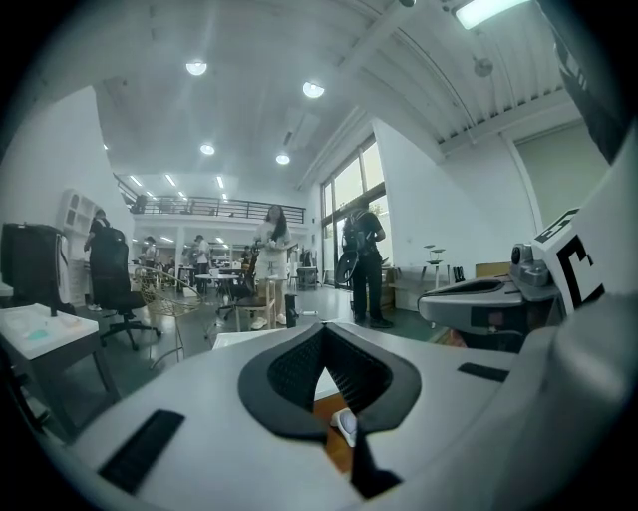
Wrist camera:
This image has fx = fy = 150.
Is the separation between the surface at (x=352, y=170) and the camera under 2.2m? Format: JSON
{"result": false}

Report the depth value at the surface at (x=197, y=340). Answer in meters. Format: JSON
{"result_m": 1.2}

Tell me how far into the scene the surface at (x=188, y=225) sits, measured from the camera. Answer in meters. Format: JSON
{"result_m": 4.4}

Tell me the distance from the camera to the surface at (x=455, y=232). Answer in meters. Format: JSON
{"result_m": 1.8}

